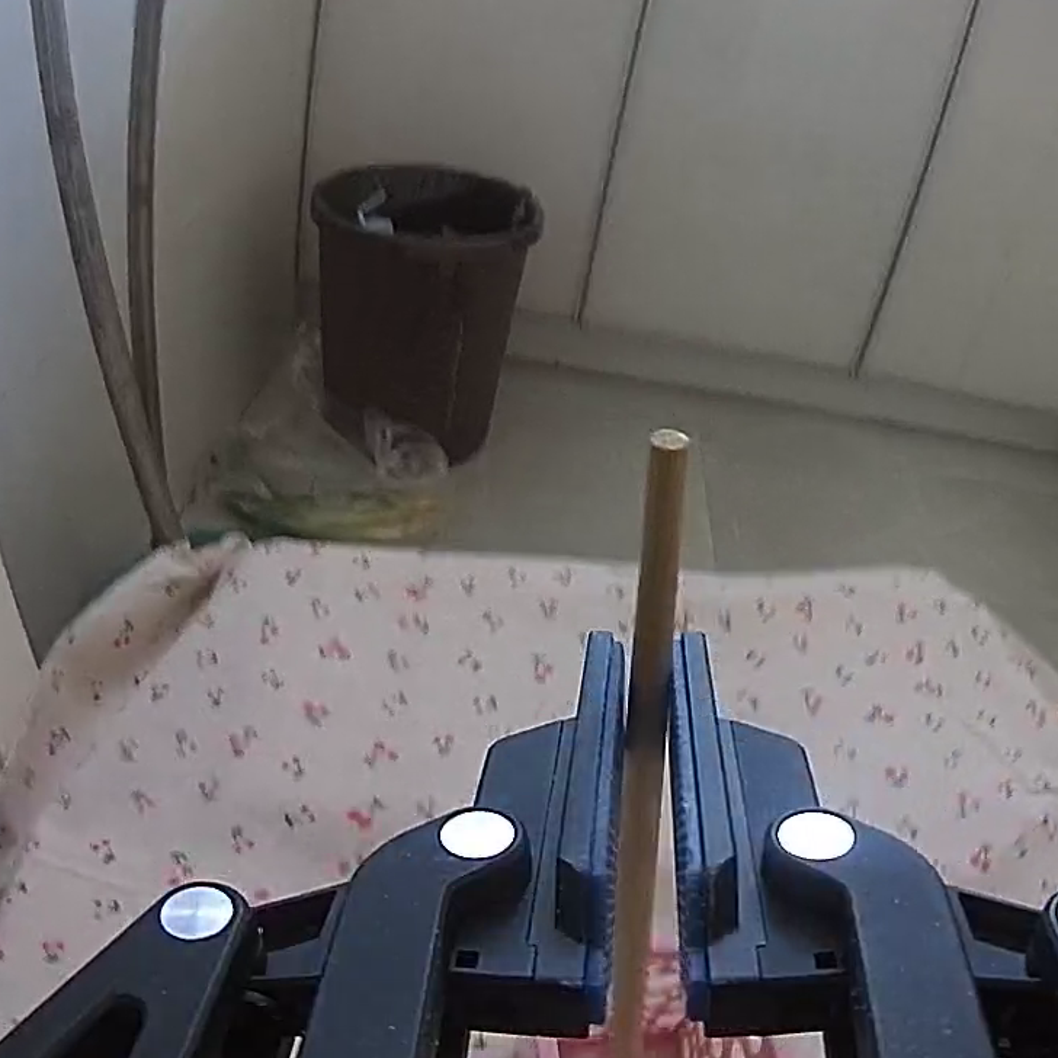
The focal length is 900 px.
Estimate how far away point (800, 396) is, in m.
1.304
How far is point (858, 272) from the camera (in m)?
1.192
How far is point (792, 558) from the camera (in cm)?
104.4
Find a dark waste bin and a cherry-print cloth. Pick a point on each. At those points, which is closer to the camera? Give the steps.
Dark waste bin: pixel (419, 250), depth ≈ 84.6 cm
Cherry-print cloth: pixel (257, 709), depth ≈ 40.7 cm
Comparison: 40.7 < 84.6
Answer: cherry-print cloth
